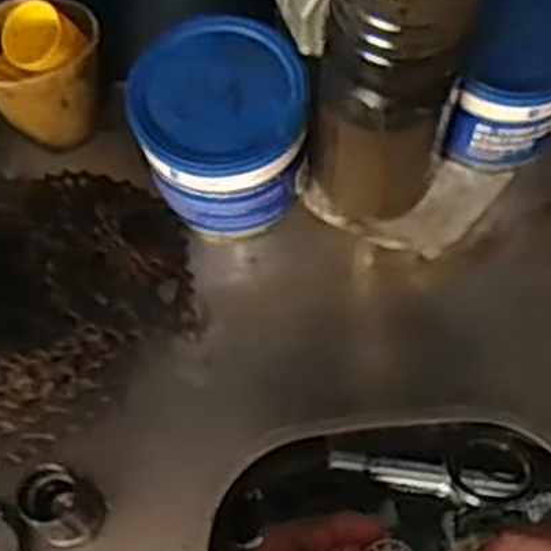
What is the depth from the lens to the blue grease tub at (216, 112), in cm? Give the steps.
Edges: (216, 15), (216, 237)
Real size parallel to the image plane ≈ 13.7 cm
Apparent size = 237 - 15 = 222 px
Focal length ≈ 1010 px
Distance = focal length * real size / apparent size = 1010 * 13.7 / 222 = 62.3 cm
